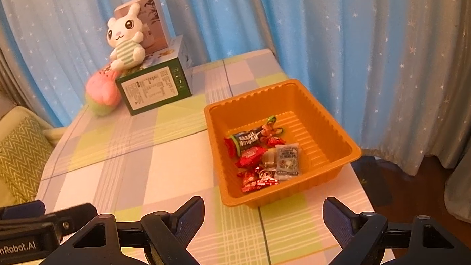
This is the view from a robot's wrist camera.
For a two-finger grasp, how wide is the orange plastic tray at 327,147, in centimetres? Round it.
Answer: Approximately 22 centimetres
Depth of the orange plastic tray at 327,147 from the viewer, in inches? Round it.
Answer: Approximately 18 inches
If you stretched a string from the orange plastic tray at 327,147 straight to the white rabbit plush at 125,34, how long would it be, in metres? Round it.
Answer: Approximately 0.61 metres
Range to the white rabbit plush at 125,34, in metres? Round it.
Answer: Approximately 0.59 metres
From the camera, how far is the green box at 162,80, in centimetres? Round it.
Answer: Approximately 66 centimetres
